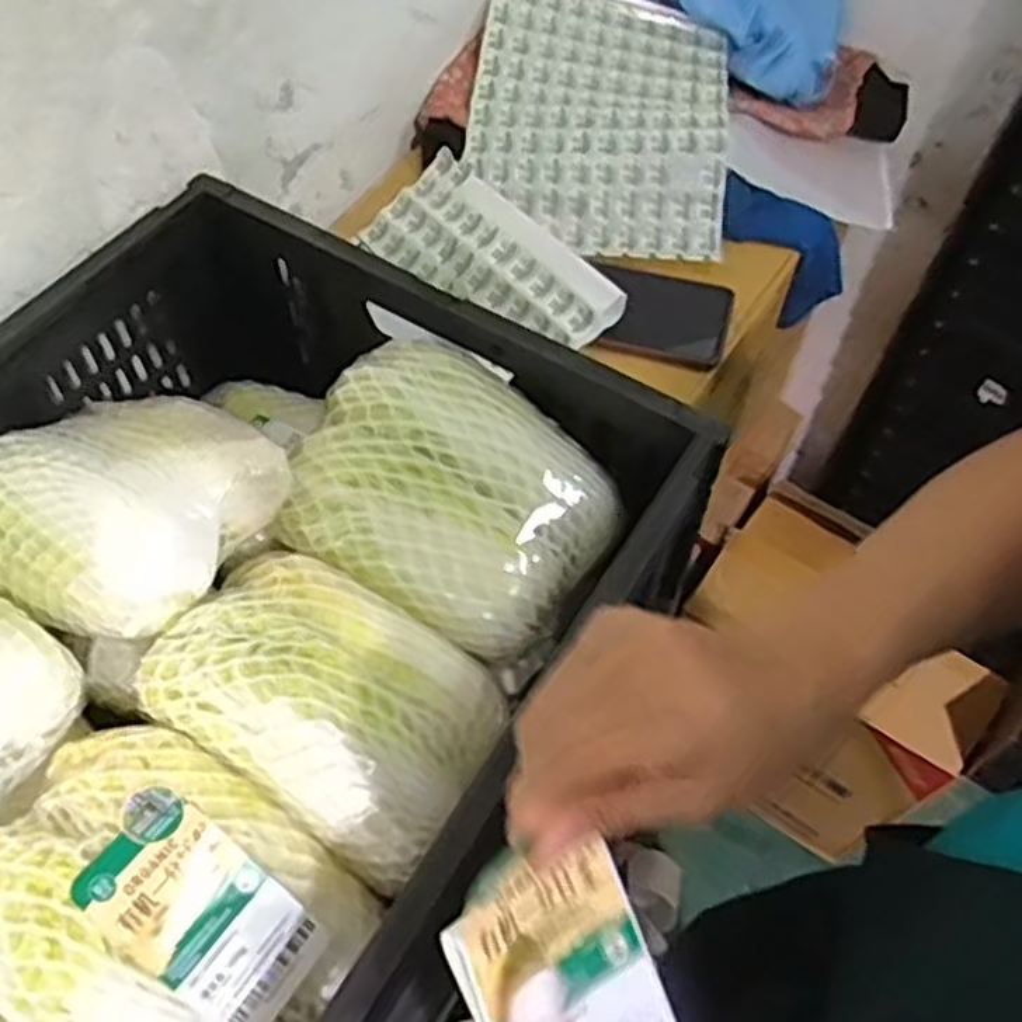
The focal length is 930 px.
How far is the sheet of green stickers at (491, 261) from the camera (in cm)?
70.7
